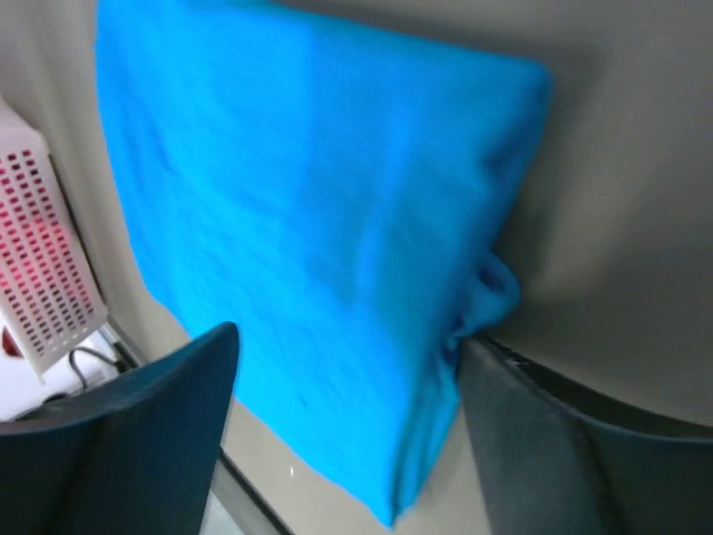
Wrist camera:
Input: The point at column 199, row 168 is how far from the camera in cm?
Output: 18.5 centimetres.
Input: Q: distance between the point at column 341, row 439 and the point at column 594, row 152 in cm?
Output: 15.3 centimetres.
Input: When you look at this photo, can you tell me which of the two, the point at column 594, row 152 or the point at column 221, row 60, is positioned farther away from the camera that took it?
Output: The point at column 221, row 60.
Input: Distance, the point at column 221, row 60 to the point at column 645, row 390 in cm?
Output: 16.4 centimetres.
Input: Please report the distance between the lens and the point at column 527, row 51. Give it in cm.
Output: 10.0 centimetres.
